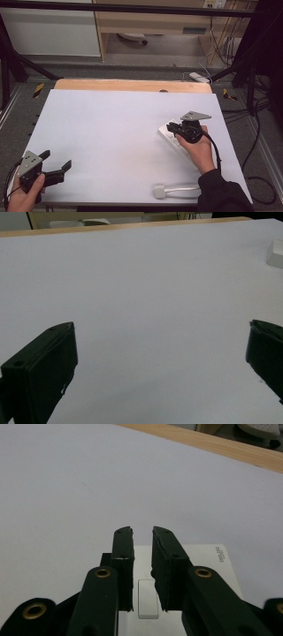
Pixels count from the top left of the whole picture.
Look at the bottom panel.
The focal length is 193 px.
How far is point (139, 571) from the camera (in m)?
0.16
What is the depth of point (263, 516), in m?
0.22
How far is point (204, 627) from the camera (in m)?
0.06
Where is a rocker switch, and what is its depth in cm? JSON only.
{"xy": [147, 598], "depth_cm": 14.4}
